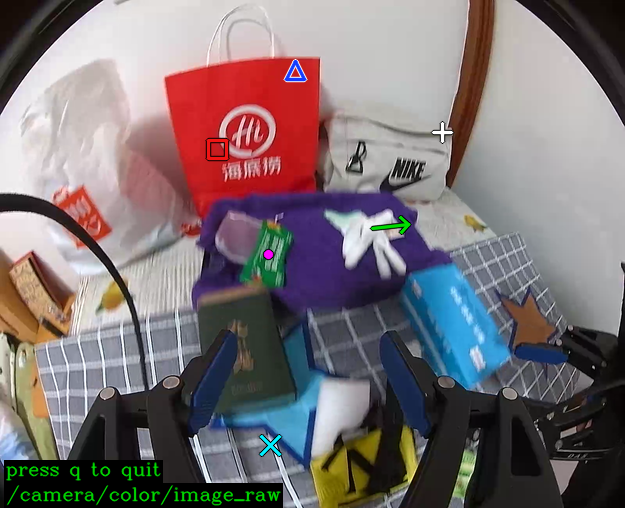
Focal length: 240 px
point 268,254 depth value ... 32.7 cm
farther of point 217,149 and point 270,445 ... point 217,149
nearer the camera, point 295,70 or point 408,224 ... point 295,70
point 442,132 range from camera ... 41.3 cm
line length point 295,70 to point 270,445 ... 46.4 cm
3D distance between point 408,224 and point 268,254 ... 23.9 cm
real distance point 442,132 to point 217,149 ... 46.9 cm
